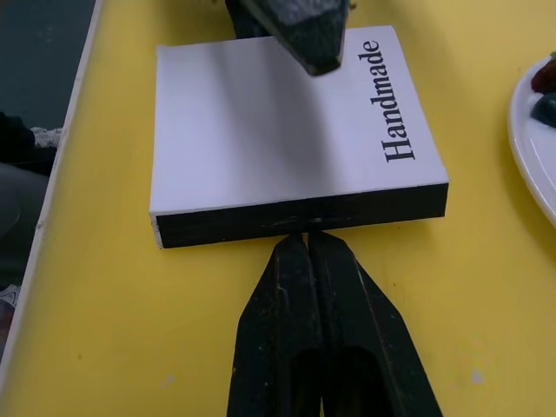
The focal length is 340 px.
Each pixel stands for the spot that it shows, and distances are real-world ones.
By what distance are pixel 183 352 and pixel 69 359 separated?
0.097 ft

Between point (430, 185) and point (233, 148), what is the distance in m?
0.057

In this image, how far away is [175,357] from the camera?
0.304 feet

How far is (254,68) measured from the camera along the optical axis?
0.112m

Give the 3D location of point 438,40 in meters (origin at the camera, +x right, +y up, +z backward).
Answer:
(0.072, 0.078, -0.152)

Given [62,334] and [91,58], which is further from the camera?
[91,58]

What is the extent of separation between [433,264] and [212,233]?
68 mm

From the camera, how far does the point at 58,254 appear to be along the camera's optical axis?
100 mm

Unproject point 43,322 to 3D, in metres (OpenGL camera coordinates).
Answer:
(-0.064, -0.030, -0.091)

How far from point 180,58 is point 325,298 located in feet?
0.312

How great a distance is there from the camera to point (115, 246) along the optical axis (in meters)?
0.104

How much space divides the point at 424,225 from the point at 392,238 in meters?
0.012

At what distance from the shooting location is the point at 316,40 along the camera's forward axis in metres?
0.071

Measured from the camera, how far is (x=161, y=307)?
98 mm

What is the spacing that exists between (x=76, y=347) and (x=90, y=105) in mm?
83

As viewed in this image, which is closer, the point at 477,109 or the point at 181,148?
the point at 181,148

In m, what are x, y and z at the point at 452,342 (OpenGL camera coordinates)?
(0.049, -0.037, -0.096)

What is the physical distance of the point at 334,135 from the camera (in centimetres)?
10.2

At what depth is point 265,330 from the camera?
0.063 m

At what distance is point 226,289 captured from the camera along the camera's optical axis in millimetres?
102

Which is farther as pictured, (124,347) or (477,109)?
(477,109)
